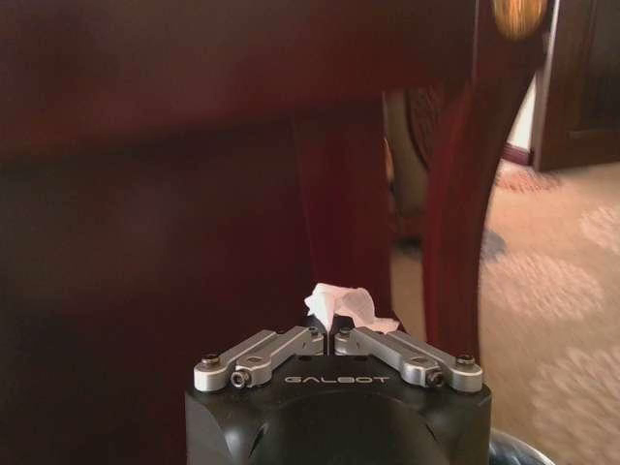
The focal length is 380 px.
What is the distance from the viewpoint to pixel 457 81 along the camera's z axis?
33.7cm

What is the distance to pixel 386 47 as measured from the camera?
302 millimetres

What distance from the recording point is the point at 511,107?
0.37 m

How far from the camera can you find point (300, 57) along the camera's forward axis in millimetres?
289

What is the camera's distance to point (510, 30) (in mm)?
317

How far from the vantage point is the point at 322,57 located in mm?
293

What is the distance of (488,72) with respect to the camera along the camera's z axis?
33.7 cm

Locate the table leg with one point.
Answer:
(455, 194)

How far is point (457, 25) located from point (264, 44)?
0.16 m

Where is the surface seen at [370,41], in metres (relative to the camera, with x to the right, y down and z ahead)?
(0.051, -0.153, 0.297)

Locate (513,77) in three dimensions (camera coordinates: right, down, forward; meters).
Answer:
(0.193, -0.147, 0.349)

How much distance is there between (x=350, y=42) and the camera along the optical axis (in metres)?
0.29

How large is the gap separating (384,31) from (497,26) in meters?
0.10
